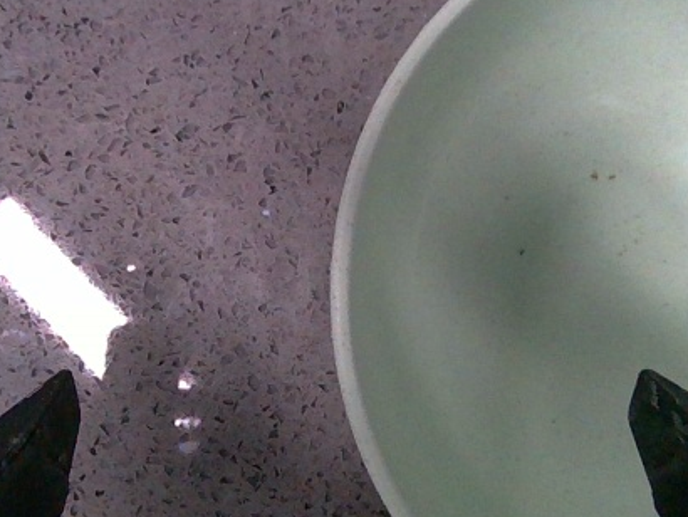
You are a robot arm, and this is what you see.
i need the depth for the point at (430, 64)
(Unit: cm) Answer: 10.7 cm
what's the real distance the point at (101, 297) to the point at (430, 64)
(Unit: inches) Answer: 3.6 in
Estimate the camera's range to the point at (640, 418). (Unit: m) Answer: 0.104 m
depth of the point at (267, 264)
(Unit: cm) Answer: 15.7 cm
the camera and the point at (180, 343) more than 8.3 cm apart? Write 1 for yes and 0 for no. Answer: 1
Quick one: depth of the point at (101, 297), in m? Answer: 0.152 m
